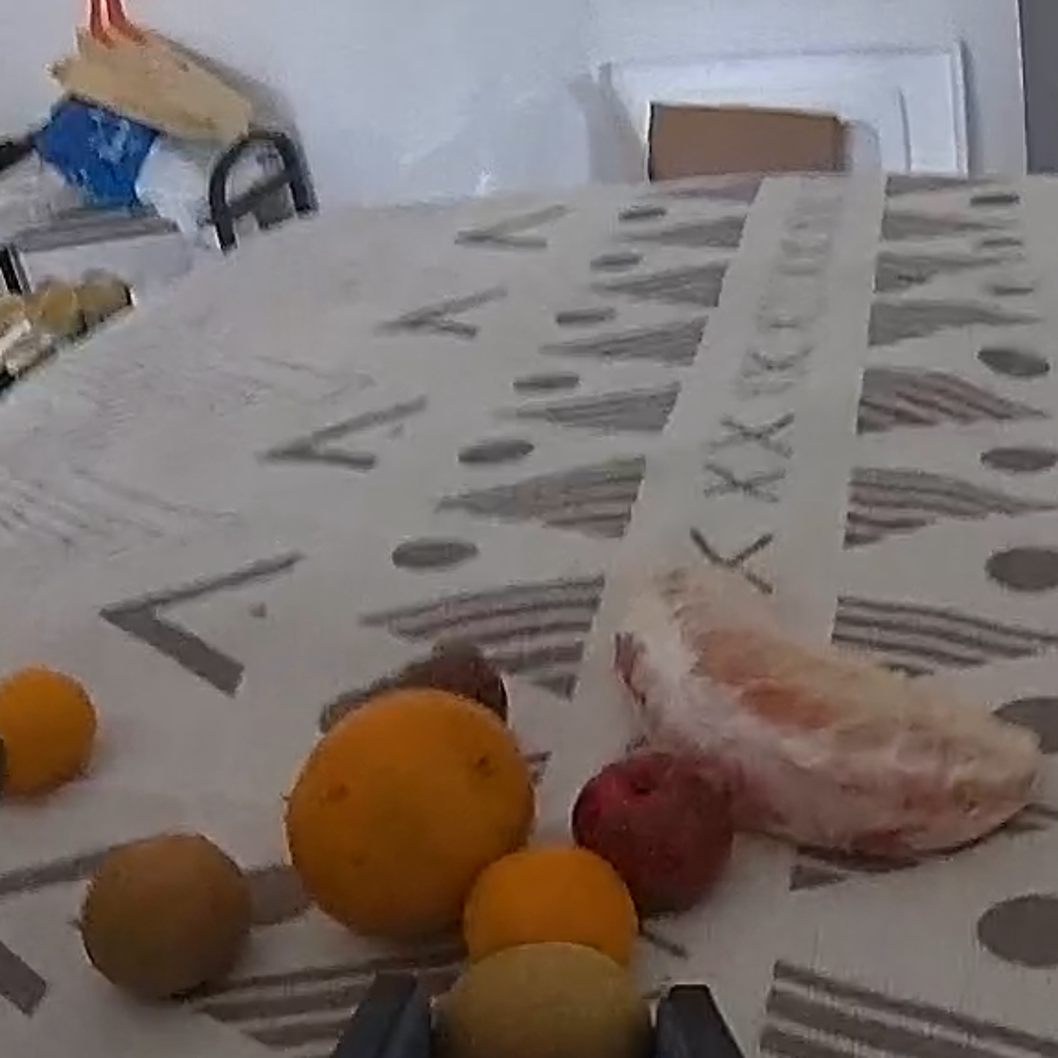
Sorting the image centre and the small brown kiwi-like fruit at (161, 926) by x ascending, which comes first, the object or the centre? the object
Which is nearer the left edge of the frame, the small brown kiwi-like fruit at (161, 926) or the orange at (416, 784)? the small brown kiwi-like fruit
